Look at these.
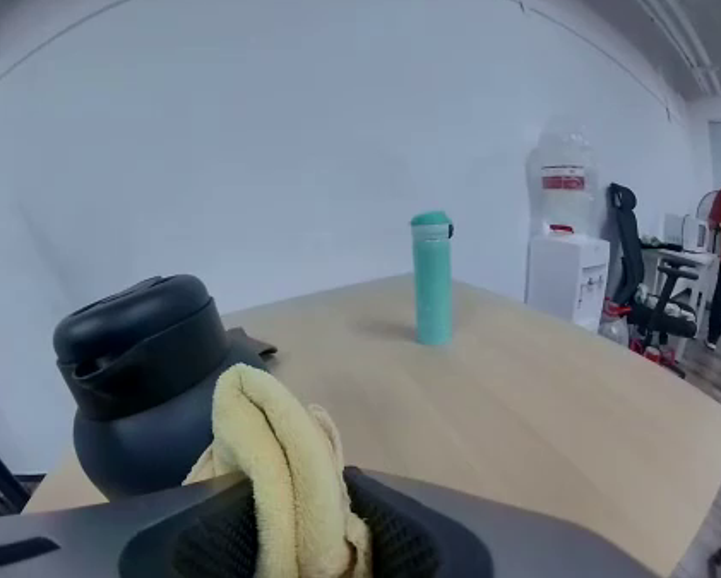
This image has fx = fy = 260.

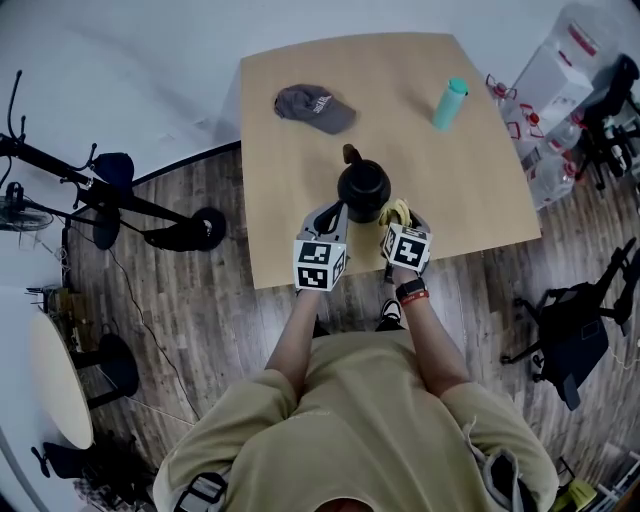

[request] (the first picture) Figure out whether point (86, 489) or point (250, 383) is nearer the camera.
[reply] point (250, 383)
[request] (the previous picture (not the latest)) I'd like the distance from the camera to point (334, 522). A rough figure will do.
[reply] 7 centimetres
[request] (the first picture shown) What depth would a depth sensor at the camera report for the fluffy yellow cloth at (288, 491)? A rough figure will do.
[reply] 7 centimetres
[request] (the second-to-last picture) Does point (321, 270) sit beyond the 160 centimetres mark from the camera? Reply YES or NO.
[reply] NO
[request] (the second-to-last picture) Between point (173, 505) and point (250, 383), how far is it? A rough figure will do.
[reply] 5 centimetres
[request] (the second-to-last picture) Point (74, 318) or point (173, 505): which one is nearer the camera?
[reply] point (173, 505)
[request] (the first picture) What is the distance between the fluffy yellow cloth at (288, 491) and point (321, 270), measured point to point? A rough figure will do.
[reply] 95 centimetres
